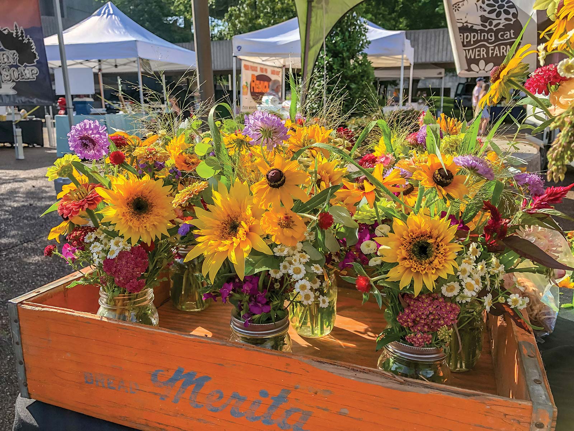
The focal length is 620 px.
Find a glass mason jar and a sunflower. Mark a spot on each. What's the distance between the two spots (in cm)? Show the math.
Glass mason jar: pixel (415, 362), depth ≈ 76.0 cm
Sunflower: pixel (228, 230), depth ≈ 71.1 cm
Difference in the image plane ≈ 27.5 cm
Depth difference = 76.0 - 71.1 = 4.9 cm
Total distance = √(difference in the image plane² + depth difference²) = √(27.5² + 4.9²) = 27.9 cm
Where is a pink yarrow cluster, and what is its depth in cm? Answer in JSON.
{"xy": [426, 316], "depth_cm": 72.2}
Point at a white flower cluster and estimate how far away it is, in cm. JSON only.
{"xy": [301, 273], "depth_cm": 76.7}
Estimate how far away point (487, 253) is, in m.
0.75
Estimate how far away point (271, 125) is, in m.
0.78
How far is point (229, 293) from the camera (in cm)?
78.9
